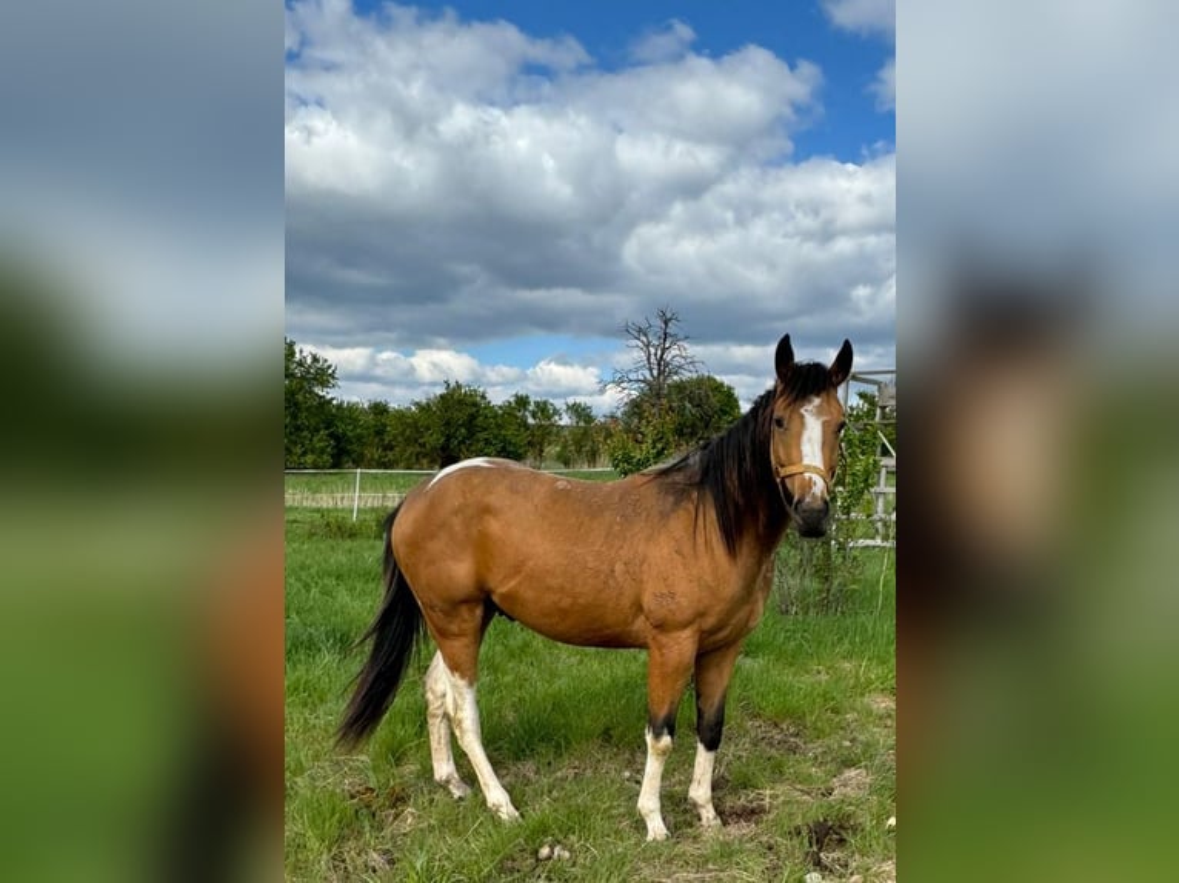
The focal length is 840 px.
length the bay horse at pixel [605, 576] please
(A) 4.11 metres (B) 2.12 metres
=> B
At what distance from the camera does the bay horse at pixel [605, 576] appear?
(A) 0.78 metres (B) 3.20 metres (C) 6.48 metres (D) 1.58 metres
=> B
